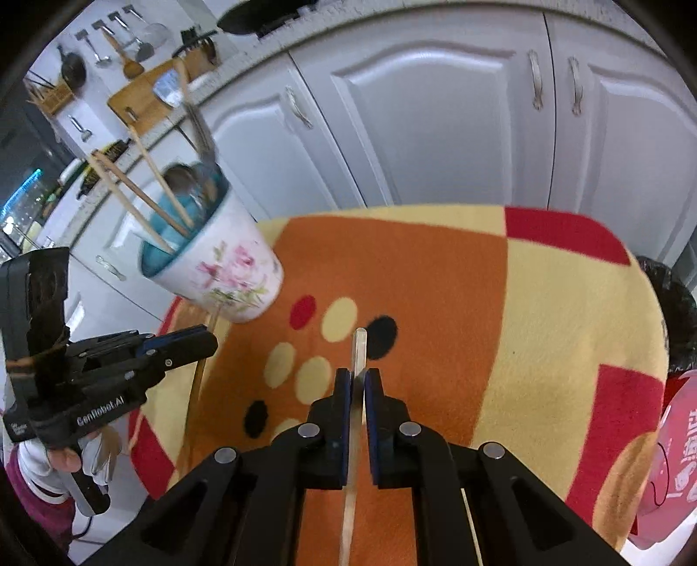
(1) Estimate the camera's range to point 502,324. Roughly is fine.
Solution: 17 centimeters
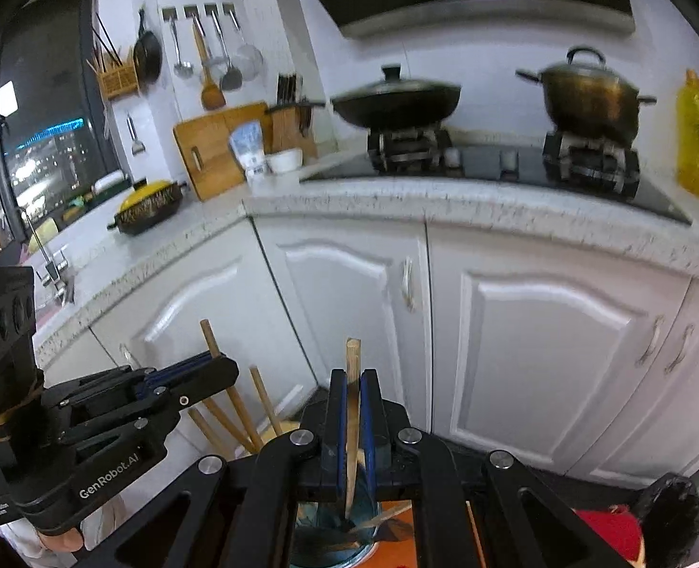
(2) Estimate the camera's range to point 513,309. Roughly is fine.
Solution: 42 centimeters
